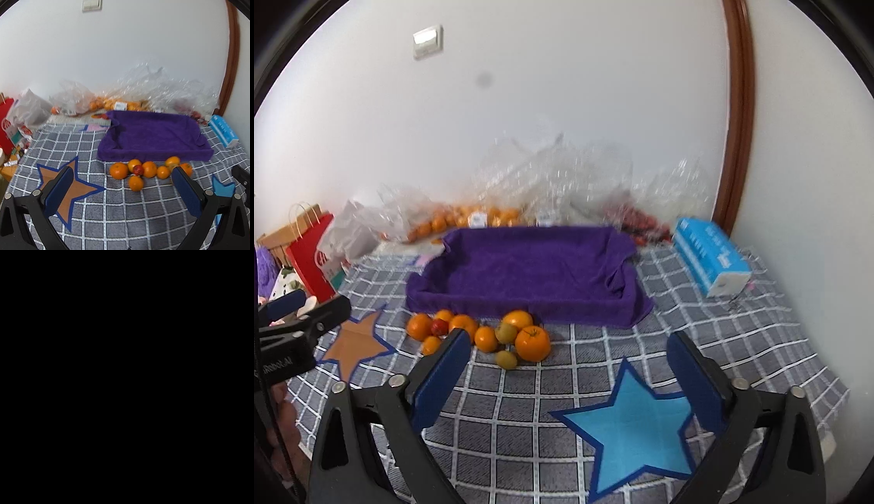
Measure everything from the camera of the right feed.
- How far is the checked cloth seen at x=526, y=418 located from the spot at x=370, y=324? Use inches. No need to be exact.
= 12
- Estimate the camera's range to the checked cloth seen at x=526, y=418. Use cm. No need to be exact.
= 21
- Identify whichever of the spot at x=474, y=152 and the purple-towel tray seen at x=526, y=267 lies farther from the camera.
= spot at x=474, y=152
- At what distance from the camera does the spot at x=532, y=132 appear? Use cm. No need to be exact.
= 50
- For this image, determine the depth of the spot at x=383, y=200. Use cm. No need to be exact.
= 39
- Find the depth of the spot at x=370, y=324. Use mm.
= 290
